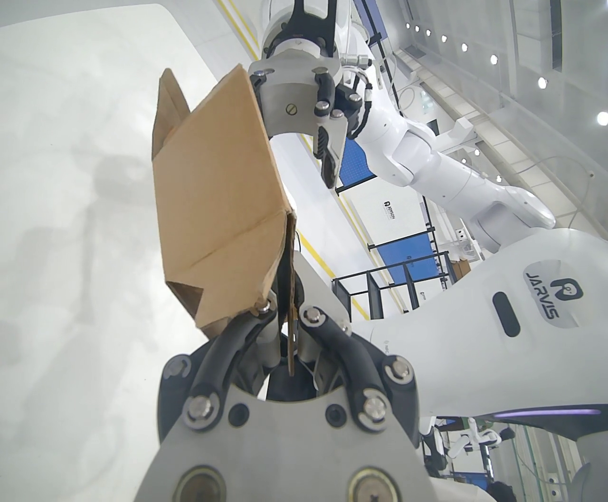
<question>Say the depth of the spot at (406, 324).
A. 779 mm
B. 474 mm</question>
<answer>B. 474 mm</answer>
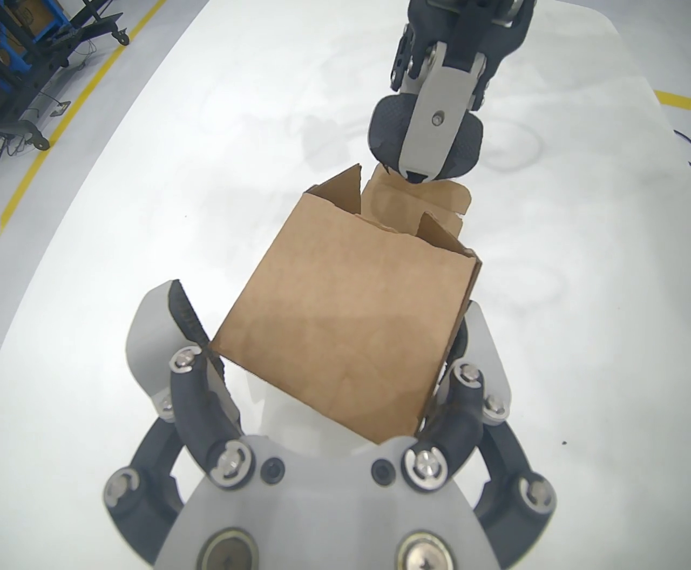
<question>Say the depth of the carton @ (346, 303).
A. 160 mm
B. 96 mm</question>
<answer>B. 96 mm</answer>
